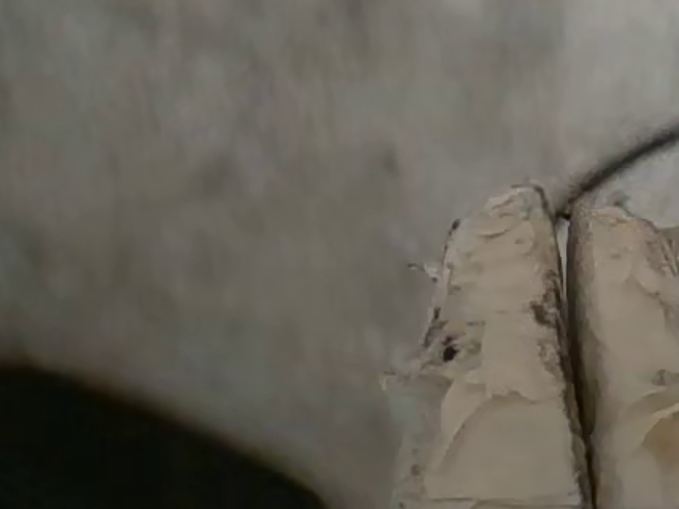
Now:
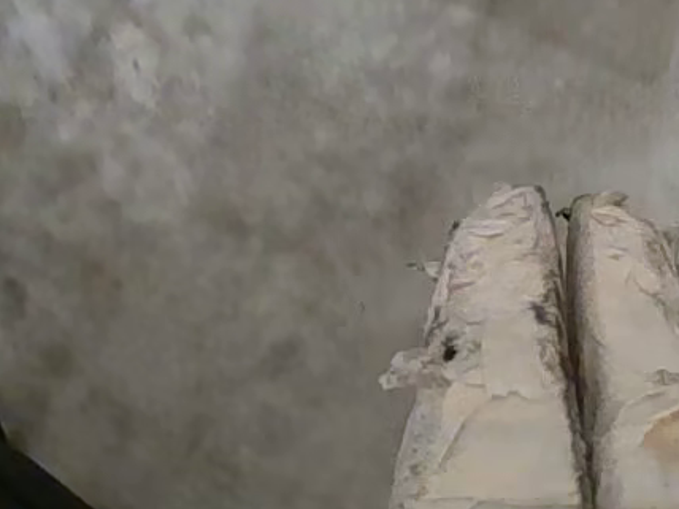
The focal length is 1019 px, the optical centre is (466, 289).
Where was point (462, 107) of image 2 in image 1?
out of view
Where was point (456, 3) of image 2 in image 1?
out of view
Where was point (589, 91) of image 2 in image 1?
out of view
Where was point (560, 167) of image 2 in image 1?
out of view
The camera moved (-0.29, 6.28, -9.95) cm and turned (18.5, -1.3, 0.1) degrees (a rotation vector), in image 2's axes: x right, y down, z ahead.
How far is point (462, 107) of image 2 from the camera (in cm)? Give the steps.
Same point in image 1: out of view, so can't triangulate
Depth ~ 53.7 cm
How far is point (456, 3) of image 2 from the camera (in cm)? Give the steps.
Same point in image 1: out of view, so can't triangulate
Depth ~ 53.0 cm
